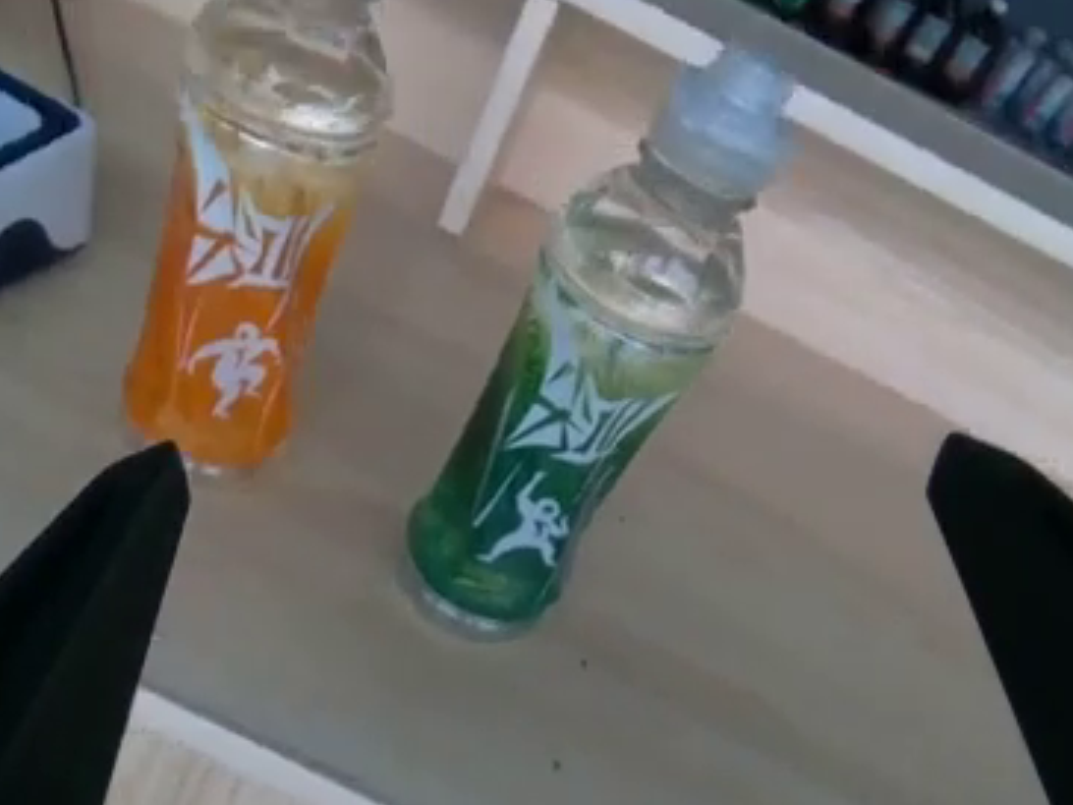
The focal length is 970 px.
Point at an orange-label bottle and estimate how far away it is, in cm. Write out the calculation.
Position in the image: (257, 199)
Edges: (153, 273), (315, 307)
Size in pixels = sqrt((315 - 153)^2 + (307 - 273)^2) = 166 px
Actual size ≈ 5.8 cm
Distance from the camera = focal length * actual size / size in pixels = 970 * 5.8 / 166 = 33.9 cm
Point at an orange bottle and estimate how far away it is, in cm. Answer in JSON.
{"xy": [284, 66], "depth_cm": 28.7}
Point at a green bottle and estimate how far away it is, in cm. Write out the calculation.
Position in the image: (632, 302)
Edges: (526, 303), (687, 383)
Size in pixels = sqrt((687 - 526)^2 + (383 - 303)^2) = 180 px
Actual size ≈ 5.7 cm
Distance from the camera = focal length * actual size / size in pixels = 970 * 5.7 / 180 = 30.7 cm
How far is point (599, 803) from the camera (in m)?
0.390
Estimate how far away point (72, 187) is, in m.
0.443
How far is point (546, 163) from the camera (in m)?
0.691
